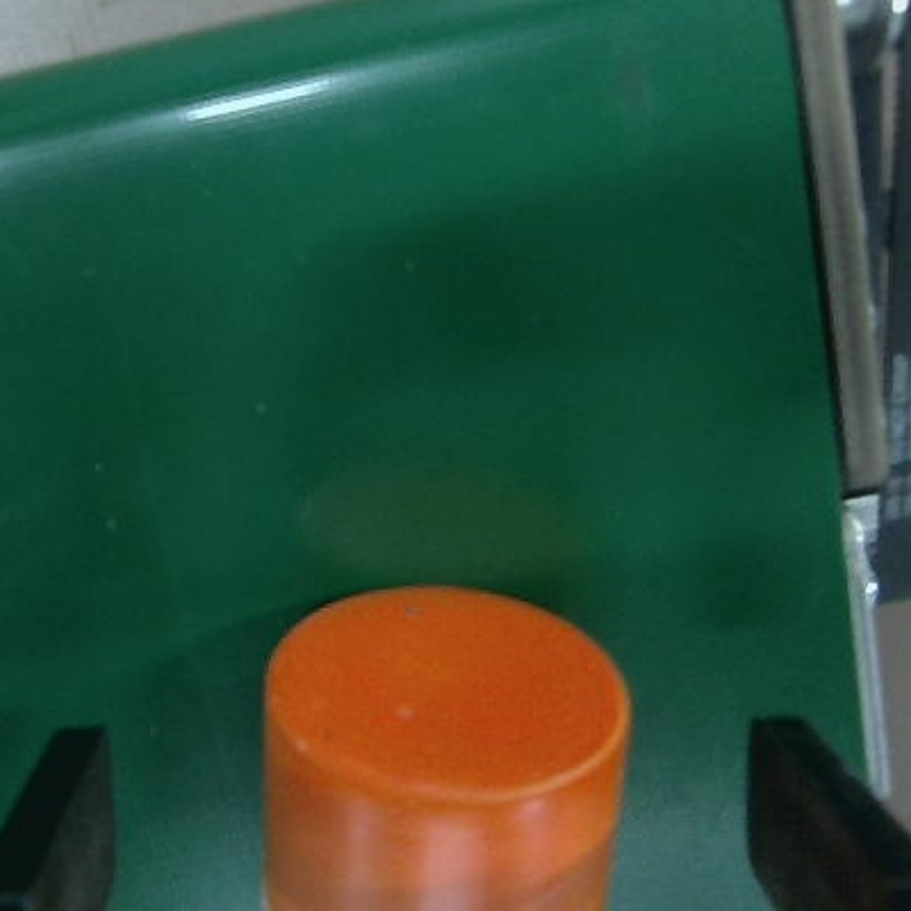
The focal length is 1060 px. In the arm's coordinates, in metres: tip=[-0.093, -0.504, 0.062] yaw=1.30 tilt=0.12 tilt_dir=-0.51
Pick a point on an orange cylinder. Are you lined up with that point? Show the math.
Orange cylinder: pixel (447, 752)
Spot straight below the gripper: (420, 747)
Error right in the image ≈ 0.002 m
Error up in the image ≈ 0.018 m
Image right, in the arm's axes = (cos(yaw), sin(yaw)) = (cos(1.30), sin(1.30)) = (0.267, 0.964)
Image up, in the arm's axes = (-sin(yaw), cos(yaw)) = (-0.964, 0.267)
Move = error right × image right + error up × image up = 0.002 × (0.267, 0.964) + 0.018 × (-0.964, 0.267) = (-0.017, 0.007) m
Goal = tip + move = (-0.093, -0.504) + (-0.017, 0.007) = (-0.110, -0.497) m
Distance to move = √((-0.017)² + 0.007²) = 0.018 m
Lined up (within 0.02 m)? 0.018 < 0.02, so yes
